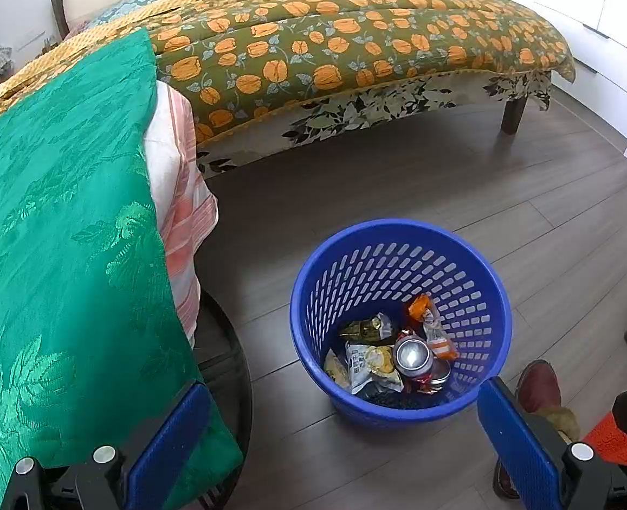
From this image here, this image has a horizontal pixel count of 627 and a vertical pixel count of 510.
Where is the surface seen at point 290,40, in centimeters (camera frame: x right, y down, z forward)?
(-4.9, -37.6, 49.4)

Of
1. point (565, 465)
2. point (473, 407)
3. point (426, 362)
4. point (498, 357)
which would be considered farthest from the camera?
point (473, 407)

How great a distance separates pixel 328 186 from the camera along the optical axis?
0.852 m

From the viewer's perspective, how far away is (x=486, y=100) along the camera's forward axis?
812 mm

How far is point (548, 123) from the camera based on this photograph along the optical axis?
1.089 metres

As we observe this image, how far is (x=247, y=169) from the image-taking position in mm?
927

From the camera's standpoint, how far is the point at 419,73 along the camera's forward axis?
1.851 ft

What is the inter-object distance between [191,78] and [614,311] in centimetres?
103.1

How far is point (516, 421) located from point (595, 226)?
1027mm

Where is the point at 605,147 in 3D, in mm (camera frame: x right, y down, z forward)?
(1288, -545, 1013)

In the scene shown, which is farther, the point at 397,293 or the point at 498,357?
the point at 397,293

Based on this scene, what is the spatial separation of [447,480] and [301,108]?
2.456 ft

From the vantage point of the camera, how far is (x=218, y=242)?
2.522 ft

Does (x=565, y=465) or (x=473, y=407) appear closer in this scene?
(x=565, y=465)

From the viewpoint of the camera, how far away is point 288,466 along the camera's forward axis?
478 mm

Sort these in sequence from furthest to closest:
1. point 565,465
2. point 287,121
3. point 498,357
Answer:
point 287,121 > point 498,357 > point 565,465

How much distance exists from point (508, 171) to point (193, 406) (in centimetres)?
105.2

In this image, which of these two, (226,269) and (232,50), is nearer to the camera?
(232,50)

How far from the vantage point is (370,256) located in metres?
0.459

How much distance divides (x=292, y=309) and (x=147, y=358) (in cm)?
22.6

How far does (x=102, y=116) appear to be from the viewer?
25.1 cm

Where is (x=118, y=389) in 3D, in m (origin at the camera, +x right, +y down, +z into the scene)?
(-0.087, 0.055, 0.119)

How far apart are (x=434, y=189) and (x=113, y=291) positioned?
83.4 centimetres
